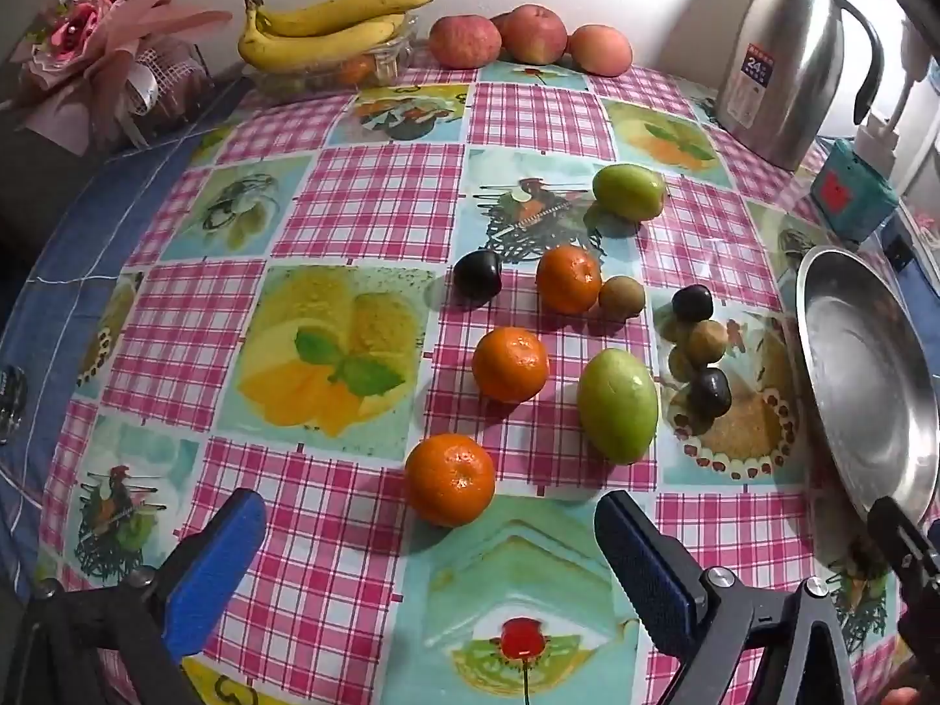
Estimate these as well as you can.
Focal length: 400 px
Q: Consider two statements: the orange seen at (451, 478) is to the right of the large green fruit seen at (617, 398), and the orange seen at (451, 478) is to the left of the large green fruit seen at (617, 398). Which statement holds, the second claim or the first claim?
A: The second claim.
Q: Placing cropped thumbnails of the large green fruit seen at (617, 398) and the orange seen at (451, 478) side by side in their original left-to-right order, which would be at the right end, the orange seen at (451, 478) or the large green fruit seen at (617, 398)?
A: The large green fruit.
